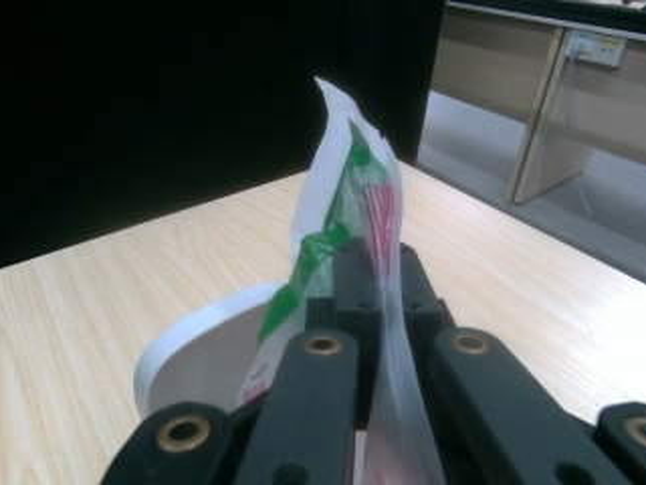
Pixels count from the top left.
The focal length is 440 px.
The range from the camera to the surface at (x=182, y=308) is 40.4 centimeters.
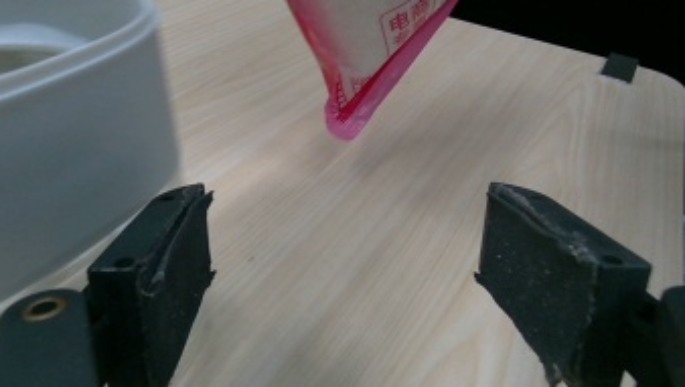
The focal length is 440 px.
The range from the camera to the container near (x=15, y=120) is 6.0 centimeters.
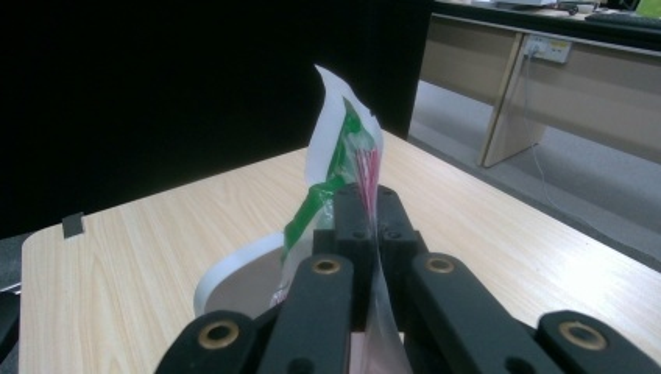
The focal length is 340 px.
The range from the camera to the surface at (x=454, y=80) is 177.7 centimeters.
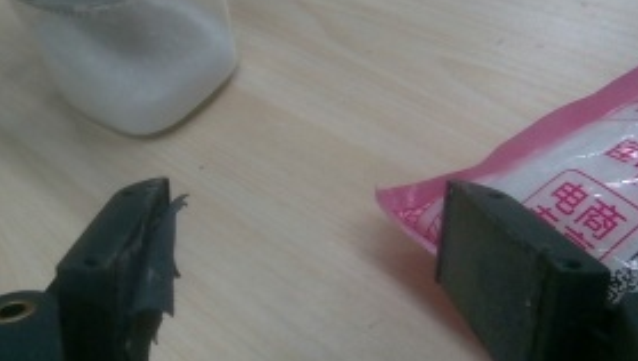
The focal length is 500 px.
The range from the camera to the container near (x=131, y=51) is 18.1 centimeters.
